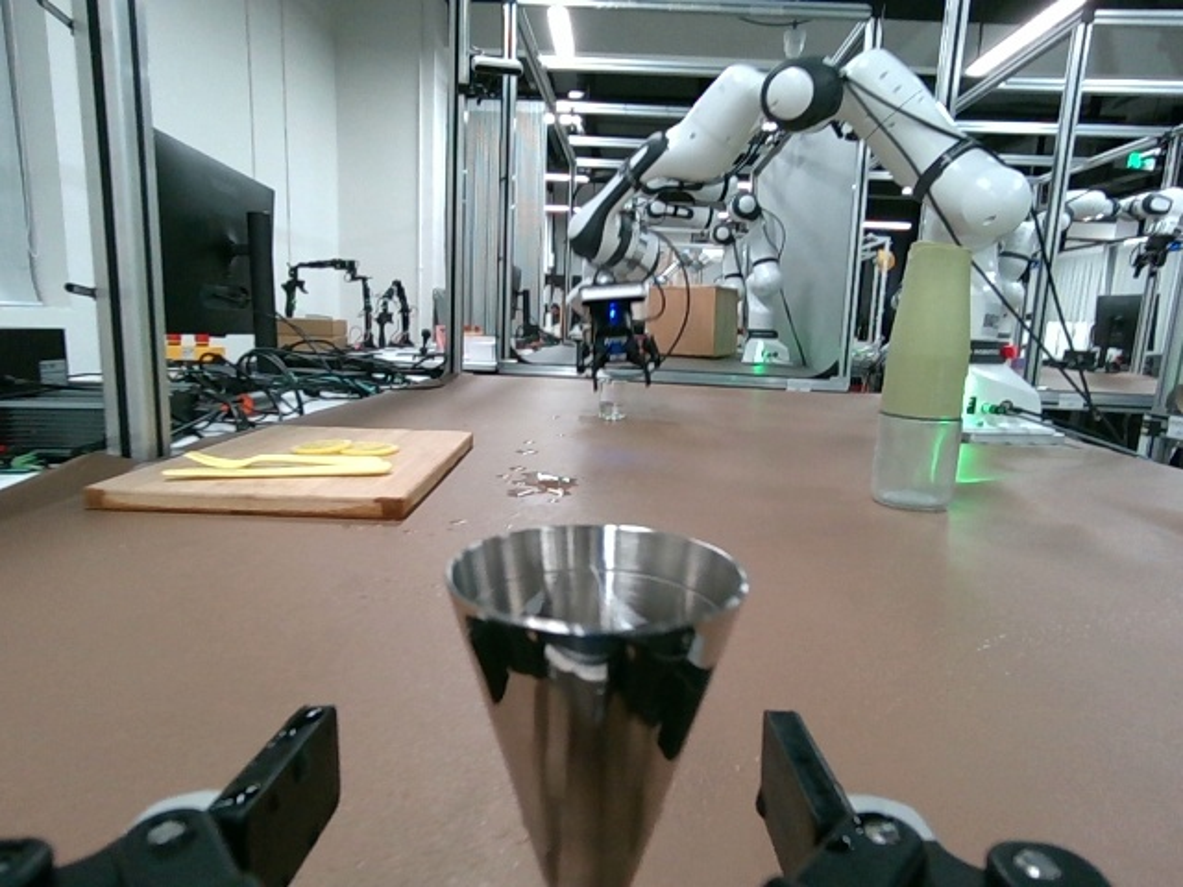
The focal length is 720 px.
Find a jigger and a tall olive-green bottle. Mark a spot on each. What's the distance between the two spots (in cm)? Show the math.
Jigger: pixel (621, 697), depth ≈ 9.8 cm
Tall olive-green bottle: pixel (917, 444), depth ≈ 62.6 cm
Difference in the image plane ≈ 28.0 cm
Depth difference = 62.6 - 9.8 = 52.8 cm
Distance = sqrt(difference in the image plane^2 + depth difference^2) = sqrt(28.0^2 + 52.8^2) = 59.8 cm
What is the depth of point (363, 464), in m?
0.618
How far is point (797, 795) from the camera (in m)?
0.120
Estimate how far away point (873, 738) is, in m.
0.275
